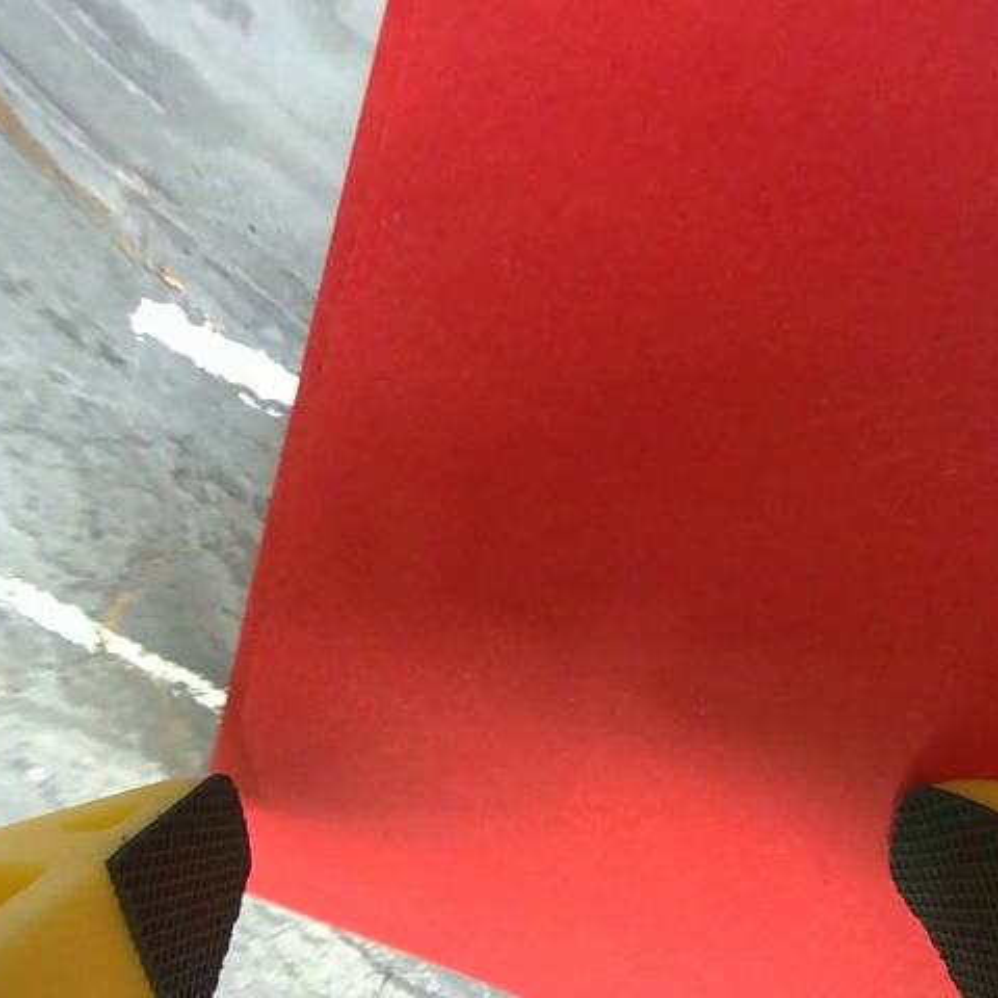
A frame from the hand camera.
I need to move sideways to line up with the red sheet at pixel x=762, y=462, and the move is 0.016m to the right.
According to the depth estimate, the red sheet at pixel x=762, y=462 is 0.077m from the camera.
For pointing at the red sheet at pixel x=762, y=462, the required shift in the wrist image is up.
